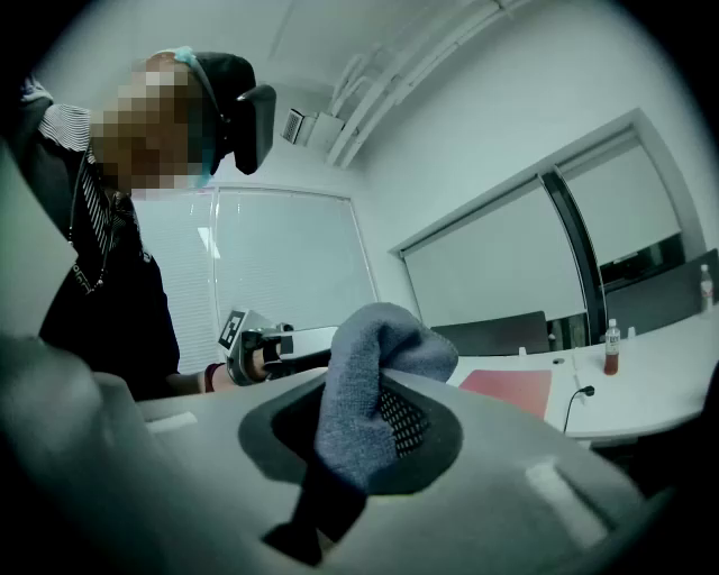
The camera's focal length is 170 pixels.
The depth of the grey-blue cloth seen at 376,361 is 89 mm.
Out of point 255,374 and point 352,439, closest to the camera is point 352,439.
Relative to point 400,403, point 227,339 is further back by 110 mm.
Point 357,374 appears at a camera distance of 80 mm.
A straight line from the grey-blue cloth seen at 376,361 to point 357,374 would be 14 mm long.
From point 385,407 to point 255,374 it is 160 mm.
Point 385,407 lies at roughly 81 mm from the camera.
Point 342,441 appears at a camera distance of 62 mm.
